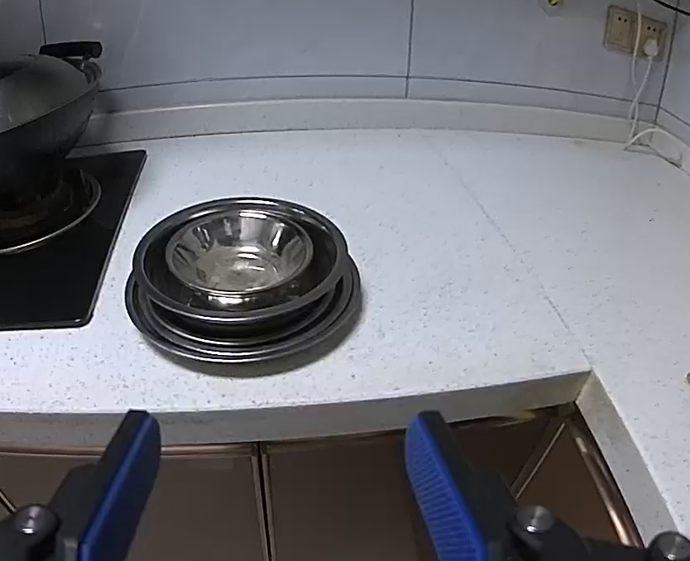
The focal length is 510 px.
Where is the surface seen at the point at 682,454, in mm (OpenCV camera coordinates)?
(270, 134, 319)

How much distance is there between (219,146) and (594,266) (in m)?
0.534

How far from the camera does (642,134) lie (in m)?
0.876

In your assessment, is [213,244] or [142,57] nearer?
[213,244]

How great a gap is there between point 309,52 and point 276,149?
0.168 metres

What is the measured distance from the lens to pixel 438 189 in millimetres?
630

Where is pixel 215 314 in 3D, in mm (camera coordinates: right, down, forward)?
(-91, 24, 351)

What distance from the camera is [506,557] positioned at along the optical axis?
0.232 feet

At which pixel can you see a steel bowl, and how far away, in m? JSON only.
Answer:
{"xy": [239, 254], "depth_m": 0.457}

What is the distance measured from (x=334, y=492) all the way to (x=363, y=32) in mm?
638

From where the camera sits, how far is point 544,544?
0.231ft

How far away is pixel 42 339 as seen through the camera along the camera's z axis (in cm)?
37.5

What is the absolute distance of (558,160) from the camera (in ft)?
2.496

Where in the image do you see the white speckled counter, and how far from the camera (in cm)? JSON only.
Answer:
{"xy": [458, 242], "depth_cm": 53.4}

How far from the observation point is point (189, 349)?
358 mm

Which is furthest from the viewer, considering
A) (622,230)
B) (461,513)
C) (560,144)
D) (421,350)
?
(560,144)

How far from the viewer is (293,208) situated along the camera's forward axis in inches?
18.41

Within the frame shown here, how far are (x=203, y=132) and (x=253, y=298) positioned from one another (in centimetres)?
47.1

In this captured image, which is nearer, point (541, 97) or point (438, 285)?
point (438, 285)
